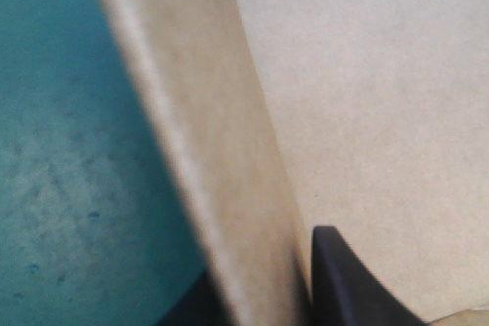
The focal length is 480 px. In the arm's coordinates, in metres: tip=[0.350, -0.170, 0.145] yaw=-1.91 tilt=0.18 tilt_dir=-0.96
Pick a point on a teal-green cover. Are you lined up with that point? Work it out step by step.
Teal-green cover: at (58, 171)
Going straight down, the gripper lands at: (265, 191)
Error right in the picture ≈ -0.072 m
Error up in the picture ≈ 0.011 m
Picture right, in the arm's axes = (cos(yaw), sin(yaw)) = (cos(-1.91), sin(-1.91)) = (-0.333, -0.943)
Picture up, in the arm's axes = (-sin(yaw), cos(yaw)) = (0.943, -0.333)
Move = error right × picture right + error up × picture up = -0.072 × (-0.333, -0.943) + 0.011 × (0.943, -0.333) = (0.034, 0.064) m
Goal = tip + move = (0.350, -0.170) + (0.034, 0.064) = (0.384, -0.106) m
Length of the move = √(0.034² + 0.064²) = 0.072 m
Lined up (within 0.02 m)? 0.072 ≥ 0.02, so no
